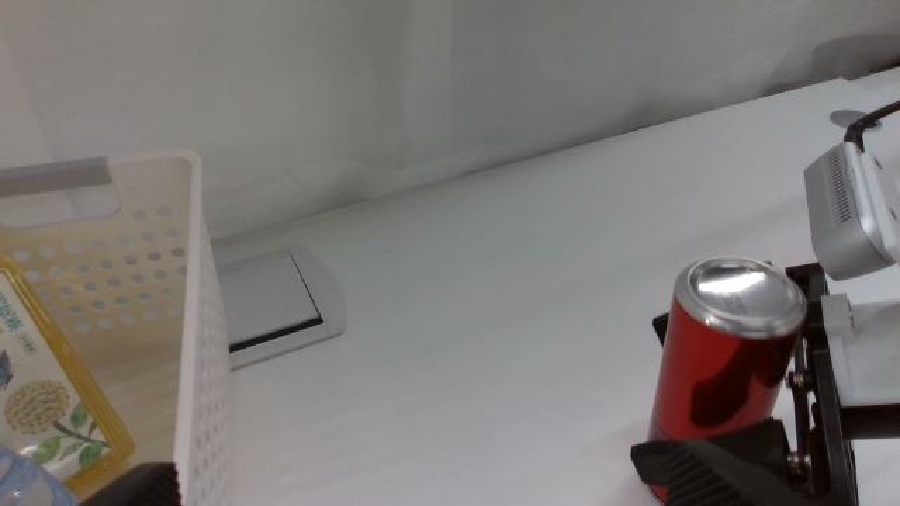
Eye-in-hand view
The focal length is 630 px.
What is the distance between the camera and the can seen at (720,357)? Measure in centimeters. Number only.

27.6

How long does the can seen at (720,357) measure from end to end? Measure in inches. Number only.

3.3

